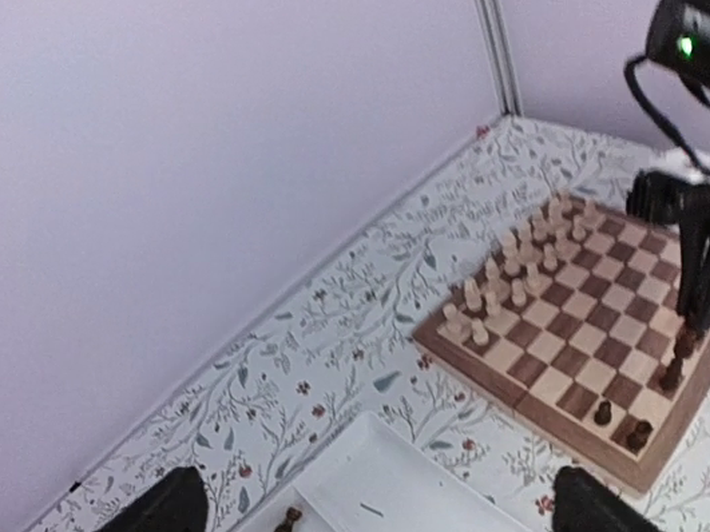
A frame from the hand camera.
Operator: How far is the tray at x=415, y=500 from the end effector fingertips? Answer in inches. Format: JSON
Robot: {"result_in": 12.6}
